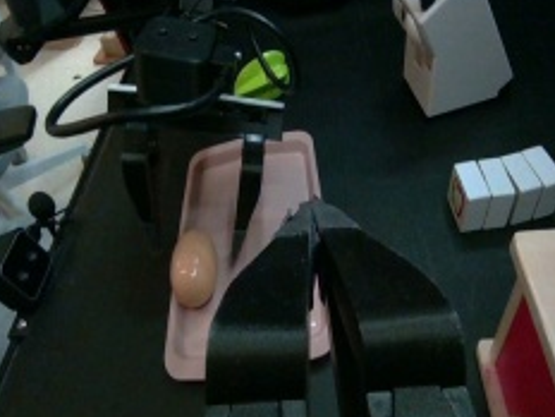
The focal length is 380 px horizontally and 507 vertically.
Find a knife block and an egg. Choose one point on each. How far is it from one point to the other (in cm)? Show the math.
Knife block: at (450, 32), depth ≈ 38.7 cm
Egg: at (197, 267), depth ≈ 32.2 cm
Gap across the image ≈ 29.8 cm
Depth gap = 38.7 - 32.2 = 6.5 cm
Total distance = √(gap across the image² + depth gap²) = √(29.8² + 6.5²) = 30.5 cm
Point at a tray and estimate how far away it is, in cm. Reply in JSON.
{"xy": [192, 341], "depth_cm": 32.1}
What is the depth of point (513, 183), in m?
0.34
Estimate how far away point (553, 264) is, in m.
0.21
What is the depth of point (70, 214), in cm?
43.4
